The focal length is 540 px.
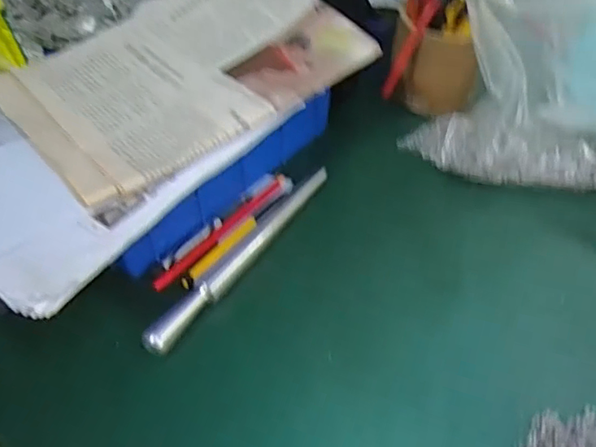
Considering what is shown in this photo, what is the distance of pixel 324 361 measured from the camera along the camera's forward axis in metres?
0.401

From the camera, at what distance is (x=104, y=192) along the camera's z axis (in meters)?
0.380

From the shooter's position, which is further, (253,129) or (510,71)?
(510,71)

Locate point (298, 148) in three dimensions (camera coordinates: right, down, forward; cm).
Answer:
(0.0, -7.5, 54.9)

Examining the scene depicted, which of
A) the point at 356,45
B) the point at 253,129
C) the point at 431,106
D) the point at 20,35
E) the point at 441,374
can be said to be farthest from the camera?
the point at 20,35

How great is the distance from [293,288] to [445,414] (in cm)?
15.2

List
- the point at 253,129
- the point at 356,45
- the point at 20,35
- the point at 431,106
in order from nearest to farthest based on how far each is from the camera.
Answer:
the point at 253,129 < the point at 356,45 < the point at 431,106 < the point at 20,35

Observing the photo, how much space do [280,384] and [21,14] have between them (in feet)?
5.466

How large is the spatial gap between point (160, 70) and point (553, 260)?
1.231 ft

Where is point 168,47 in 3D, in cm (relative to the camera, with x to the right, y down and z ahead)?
(-11.6, -15.7, 49.1)

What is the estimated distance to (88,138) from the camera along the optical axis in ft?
1.354

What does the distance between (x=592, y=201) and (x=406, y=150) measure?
0.185m

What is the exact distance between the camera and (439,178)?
0.542 m

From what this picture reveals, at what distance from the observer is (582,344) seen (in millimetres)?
409

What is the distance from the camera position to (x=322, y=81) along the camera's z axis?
0.468 meters

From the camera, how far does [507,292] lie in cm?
43.9

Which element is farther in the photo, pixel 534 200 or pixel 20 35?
pixel 20 35

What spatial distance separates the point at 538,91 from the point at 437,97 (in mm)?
117

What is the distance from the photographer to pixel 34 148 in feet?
1.357

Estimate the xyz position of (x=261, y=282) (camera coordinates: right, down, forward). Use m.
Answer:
(-0.031, 0.049, 0.447)

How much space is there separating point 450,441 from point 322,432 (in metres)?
0.087

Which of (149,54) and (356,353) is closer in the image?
(356,353)

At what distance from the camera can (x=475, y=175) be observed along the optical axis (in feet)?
1.707
